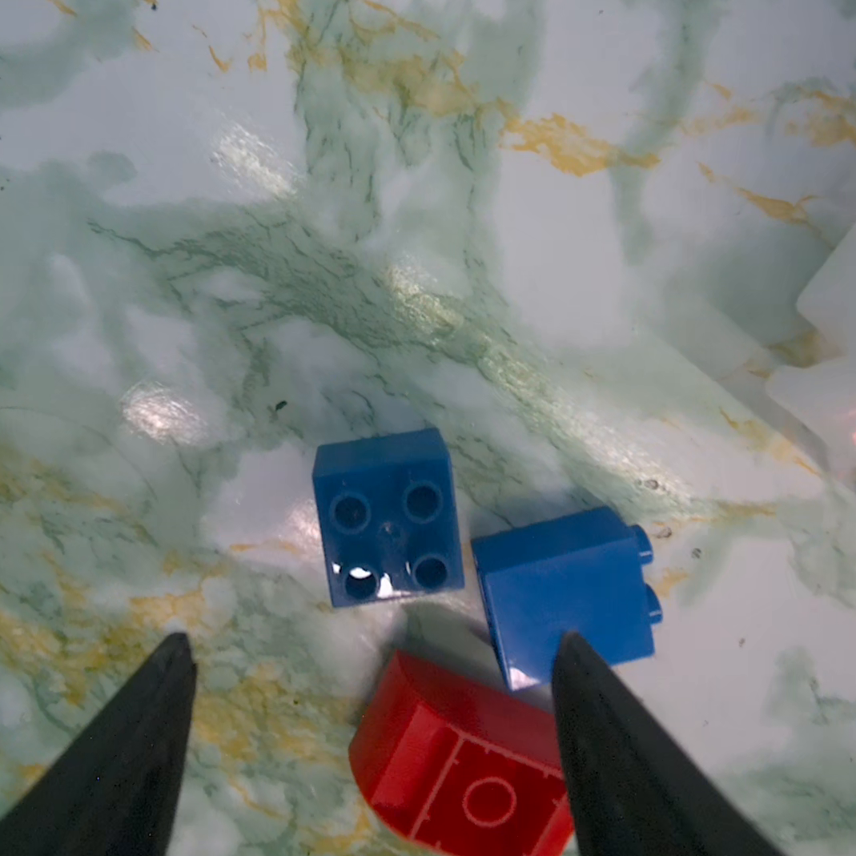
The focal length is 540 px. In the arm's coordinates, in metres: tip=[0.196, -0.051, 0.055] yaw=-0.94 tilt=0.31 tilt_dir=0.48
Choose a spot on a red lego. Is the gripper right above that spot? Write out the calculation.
Red lego: at (456, 756)
Where the gripper would land: (356, 568)
Offset right in the image: about 0.025 m
Offset up in the image: about -0.048 m
Image right, in the arm's axes = (cos(yaw), sin(yaw)) = (cos(-0.94), sin(-0.94)) = (0.590, -0.808)
Image up, in the arm's axes = (-sin(yaw), cos(yaw)) = (0.808, 0.590)
Move = offset right * image right + offset up * image up = 0.025 * (0.590, -0.808) + (-0.048) * (0.808, 0.590) = (-0.024, -0.049) m
New position = tip + move = (0.196, -0.051) + (-0.024, -0.049) = (0.172, -0.100) m
Distance to move = sqrt((-0.024)^2 + (-0.049)^2) = 0.055 m
Lined up (within 0.02 m)? 0.055 >= 0.02, so no
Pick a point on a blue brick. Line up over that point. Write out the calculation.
Blue brick: at (381, 479)
Where the gripper would land: (356, 568)
Offset right in the image: about 0.006 m
Offset up in the image: about 0.019 m
Image right, in the arm's axes = (cos(yaw), sin(yaw)) = (cos(-0.94), sin(-0.94)) = (0.590, -0.808)
Image up, in the arm's axes = (-sin(yaw), cos(yaw)) = (0.808, 0.590)
Move = offset right * image right + offset up * image up = 0.006 * (0.590, -0.808) + 0.019 * (0.808, 0.590) = (0.019, 0.006) m
New position = tip + move = (0.196, -0.051) + (0.019, 0.006) = (0.215, -0.045) m
Distance to move = sqrt(0.019^2 + 0.006^2) = 0.01992 m
Lined up before the move (within 0.02 m)? 0.01992 < 0.02, so yes
